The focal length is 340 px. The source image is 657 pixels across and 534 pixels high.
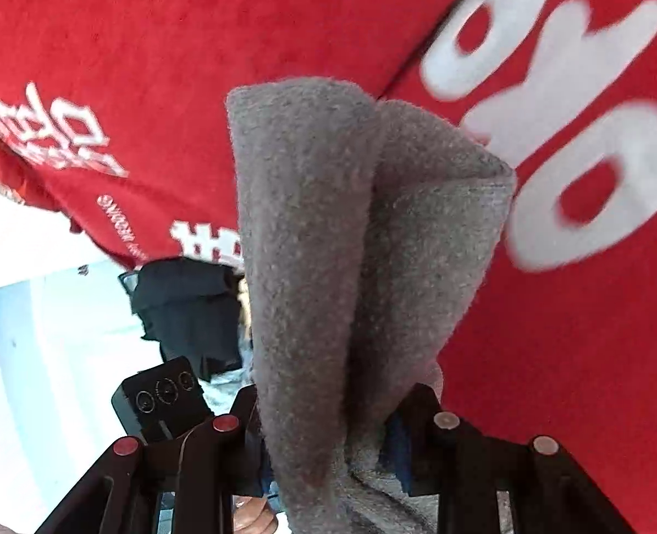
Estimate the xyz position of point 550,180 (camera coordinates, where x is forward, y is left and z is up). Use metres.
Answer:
(0.152, -0.121, 0.048)

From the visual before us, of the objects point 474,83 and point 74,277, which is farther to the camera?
point 74,277

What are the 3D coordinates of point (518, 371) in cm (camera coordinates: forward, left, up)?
(17.9, -11.8, -6.4)

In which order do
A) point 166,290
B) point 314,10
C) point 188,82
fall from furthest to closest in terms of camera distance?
1. point 166,290
2. point 188,82
3. point 314,10

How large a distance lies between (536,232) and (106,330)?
3.411 m

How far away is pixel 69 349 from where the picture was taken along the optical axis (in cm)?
250.9

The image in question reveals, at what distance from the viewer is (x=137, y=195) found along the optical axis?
1.813ft

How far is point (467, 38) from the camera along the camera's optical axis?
182 mm

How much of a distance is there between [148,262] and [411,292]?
43.81 inches

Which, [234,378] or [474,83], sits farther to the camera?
[234,378]

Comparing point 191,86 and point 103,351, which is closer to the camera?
point 191,86

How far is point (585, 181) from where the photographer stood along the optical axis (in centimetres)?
13.1

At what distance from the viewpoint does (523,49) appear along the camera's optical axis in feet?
0.476

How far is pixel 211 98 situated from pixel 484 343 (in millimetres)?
284

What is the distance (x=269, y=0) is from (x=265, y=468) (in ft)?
0.748

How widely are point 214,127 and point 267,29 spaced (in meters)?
0.135

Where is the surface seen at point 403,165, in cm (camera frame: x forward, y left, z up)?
(7.6, -1.7, 2.4)

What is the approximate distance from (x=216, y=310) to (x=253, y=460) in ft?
3.180

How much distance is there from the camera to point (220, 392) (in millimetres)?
1115

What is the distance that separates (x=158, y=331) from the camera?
107.1cm

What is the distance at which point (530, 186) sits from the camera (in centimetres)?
16.5

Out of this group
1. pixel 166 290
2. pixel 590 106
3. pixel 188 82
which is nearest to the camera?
pixel 590 106

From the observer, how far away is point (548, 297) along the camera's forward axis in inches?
6.33
